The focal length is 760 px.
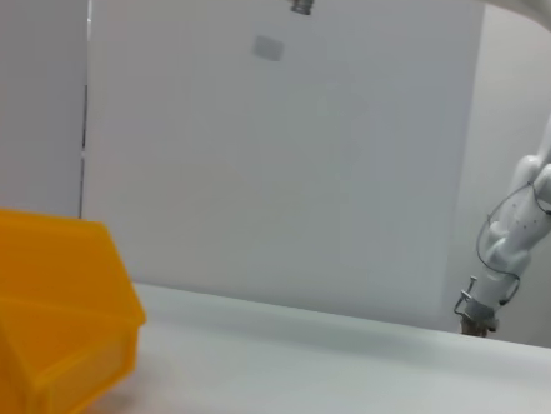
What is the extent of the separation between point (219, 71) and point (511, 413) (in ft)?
1.430

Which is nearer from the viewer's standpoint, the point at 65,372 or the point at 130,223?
the point at 65,372

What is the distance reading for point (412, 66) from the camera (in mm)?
764

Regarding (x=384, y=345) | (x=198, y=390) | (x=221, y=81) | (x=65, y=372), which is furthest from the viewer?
(x=221, y=81)

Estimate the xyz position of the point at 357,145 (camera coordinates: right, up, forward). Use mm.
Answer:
(84, 62, 783)

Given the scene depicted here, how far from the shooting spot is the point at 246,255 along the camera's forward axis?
817 mm

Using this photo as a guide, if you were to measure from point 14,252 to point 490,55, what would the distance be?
2240 millimetres

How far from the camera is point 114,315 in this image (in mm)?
499

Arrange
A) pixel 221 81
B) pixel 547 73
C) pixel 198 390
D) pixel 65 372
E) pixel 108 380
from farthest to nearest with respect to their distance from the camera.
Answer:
pixel 547 73, pixel 221 81, pixel 198 390, pixel 108 380, pixel 65 372

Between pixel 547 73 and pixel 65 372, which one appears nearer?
pixel 65 372

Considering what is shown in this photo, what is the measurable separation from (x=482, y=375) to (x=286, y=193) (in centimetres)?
27.5

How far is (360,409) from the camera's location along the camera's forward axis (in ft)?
1.775

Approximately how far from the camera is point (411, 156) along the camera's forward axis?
77.7 cm

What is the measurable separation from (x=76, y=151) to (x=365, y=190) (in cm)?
31.2

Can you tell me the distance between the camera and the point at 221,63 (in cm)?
79.1

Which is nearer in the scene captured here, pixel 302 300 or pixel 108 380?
pixel 108 380

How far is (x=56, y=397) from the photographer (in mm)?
394

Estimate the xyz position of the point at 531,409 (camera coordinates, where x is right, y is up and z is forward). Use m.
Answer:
(0.191, -0.152, 0.577)

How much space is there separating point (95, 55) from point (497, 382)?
1.683ft

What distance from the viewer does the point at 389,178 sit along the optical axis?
2.569ft

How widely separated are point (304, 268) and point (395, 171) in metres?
0.138

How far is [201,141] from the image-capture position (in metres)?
0.806

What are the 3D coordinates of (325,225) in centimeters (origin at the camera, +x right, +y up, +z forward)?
(5.2, -2.0, 80.0)
